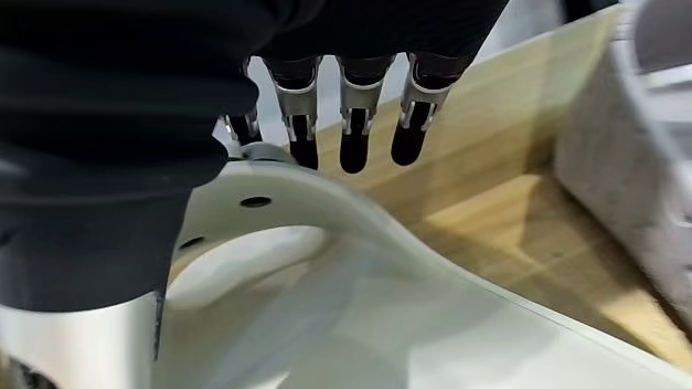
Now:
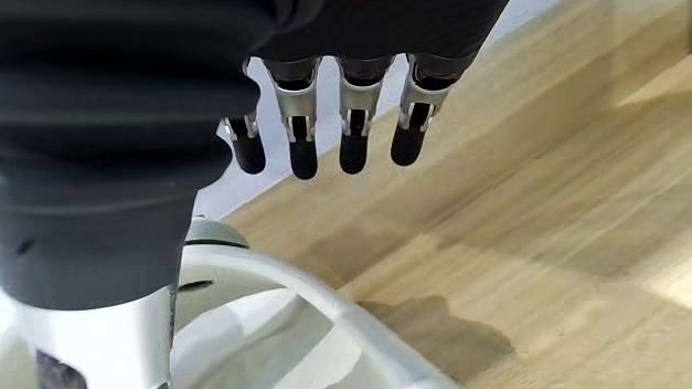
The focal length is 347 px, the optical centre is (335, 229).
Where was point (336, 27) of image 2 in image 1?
on the gripper
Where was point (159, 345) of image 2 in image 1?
on the gripper
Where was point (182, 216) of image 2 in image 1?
on the gripper
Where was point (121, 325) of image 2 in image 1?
on the gripper
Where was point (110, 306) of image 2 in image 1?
on the gripper
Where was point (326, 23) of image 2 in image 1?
on the gripper
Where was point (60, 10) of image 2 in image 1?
on the gripper
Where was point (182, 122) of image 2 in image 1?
on the gripper
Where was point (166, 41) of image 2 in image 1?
on the gripper
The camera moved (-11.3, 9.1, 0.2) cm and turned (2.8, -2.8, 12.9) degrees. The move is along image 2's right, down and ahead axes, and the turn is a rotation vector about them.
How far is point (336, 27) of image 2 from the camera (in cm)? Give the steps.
Same point in image 1: it moves with the camera, so can't triangulate
Depth ≈ 7.1 cm
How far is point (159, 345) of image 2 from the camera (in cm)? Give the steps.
Same point in image 1: it moves with the camera, so can't triangulate
Depth ≈ 7.1 cm
